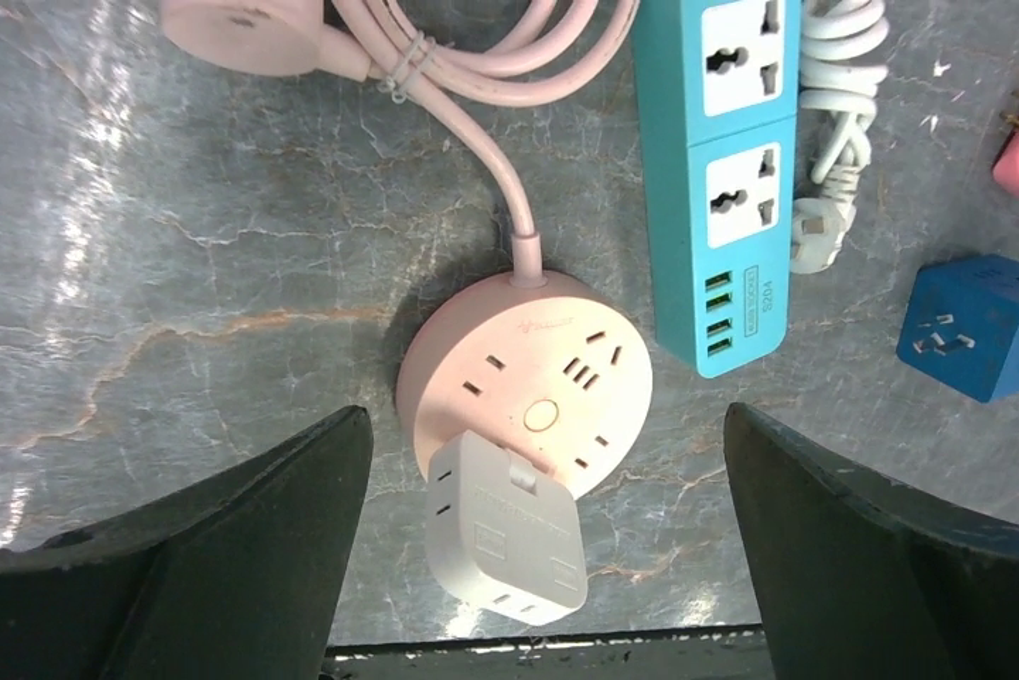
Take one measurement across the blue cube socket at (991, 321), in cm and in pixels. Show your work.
Actual size ~ 8.3 cm
Edges: (967, 395), (1013, 259)
Size in the image = sqrt((1013 - 967)**2 + (395 - 259)**2) = 144 px
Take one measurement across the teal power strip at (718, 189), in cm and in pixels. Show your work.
Actual size ~ 5.6 cm
Edges: (646, 189), (791, 189)
Size in the image = 791 - 646 = 145 px
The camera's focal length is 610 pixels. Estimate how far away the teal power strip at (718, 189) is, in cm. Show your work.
Distance = focal length * actual size / size in the image = 610 * 5.6 / 145 = 23.6 cm
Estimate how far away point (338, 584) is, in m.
0.125
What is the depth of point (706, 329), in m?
0.258
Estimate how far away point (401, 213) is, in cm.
21.0
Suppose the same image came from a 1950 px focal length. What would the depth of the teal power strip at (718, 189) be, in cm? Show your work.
Distance = focal length * actual size / size in the image = 1950 * 5.6 / 145 = 75.3 cm
